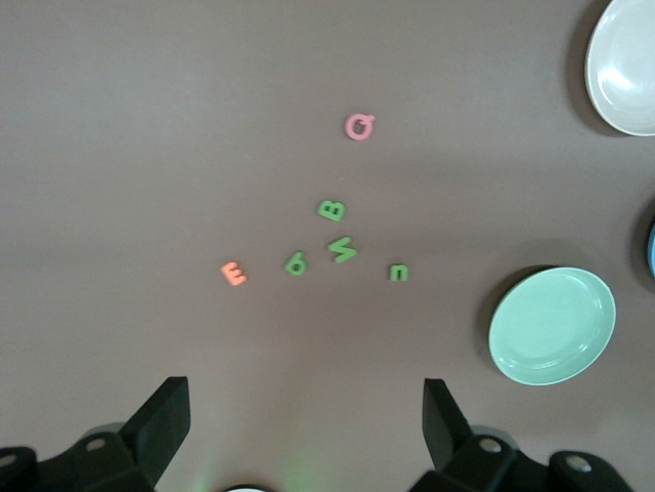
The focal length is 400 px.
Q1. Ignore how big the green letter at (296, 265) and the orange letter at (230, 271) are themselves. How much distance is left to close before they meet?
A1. 5.6 centimetres

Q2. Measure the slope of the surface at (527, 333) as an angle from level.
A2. 1 degree

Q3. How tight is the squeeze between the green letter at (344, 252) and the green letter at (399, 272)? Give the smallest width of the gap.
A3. 5.4 centimetres

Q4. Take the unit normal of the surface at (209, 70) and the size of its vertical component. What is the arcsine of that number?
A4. 90 degrees

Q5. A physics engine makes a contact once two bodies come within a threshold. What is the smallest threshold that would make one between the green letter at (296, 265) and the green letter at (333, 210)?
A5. 5.7 centimetres

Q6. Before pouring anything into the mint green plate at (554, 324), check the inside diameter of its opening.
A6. 18.8 centimetres

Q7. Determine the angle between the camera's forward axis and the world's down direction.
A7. 17 degrees

